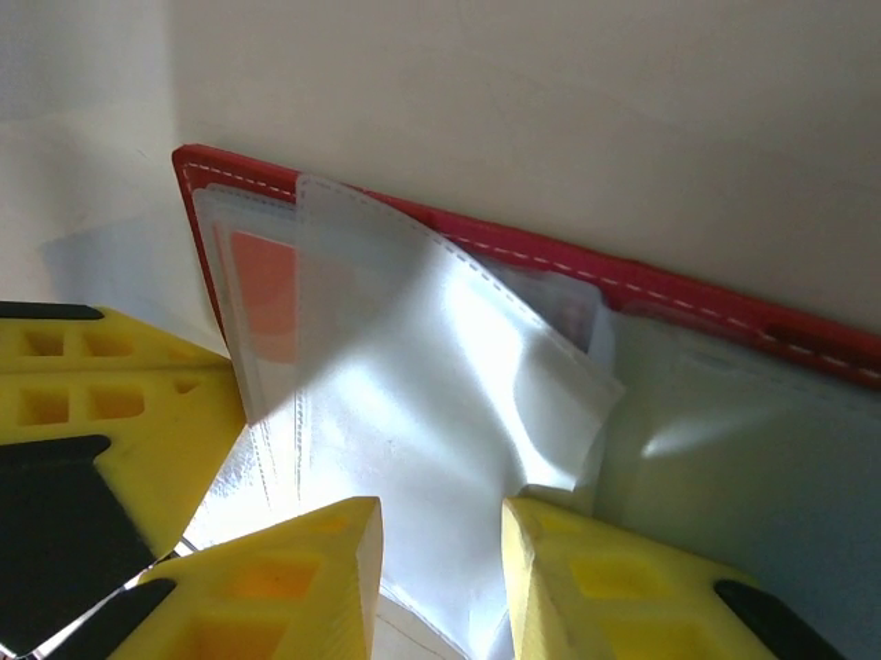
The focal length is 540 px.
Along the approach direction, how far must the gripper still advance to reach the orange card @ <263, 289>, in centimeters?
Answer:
around 2.7 centimetres
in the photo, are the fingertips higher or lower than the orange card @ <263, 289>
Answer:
lower
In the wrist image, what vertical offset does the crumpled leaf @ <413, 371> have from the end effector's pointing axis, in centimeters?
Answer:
up: 2.5 centimetres
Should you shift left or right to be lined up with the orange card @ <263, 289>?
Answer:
left
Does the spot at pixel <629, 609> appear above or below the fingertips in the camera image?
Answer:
below
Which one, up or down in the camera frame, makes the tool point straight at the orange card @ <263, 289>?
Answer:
up
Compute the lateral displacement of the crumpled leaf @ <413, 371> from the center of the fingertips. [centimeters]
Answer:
left: 0.5 centimetres
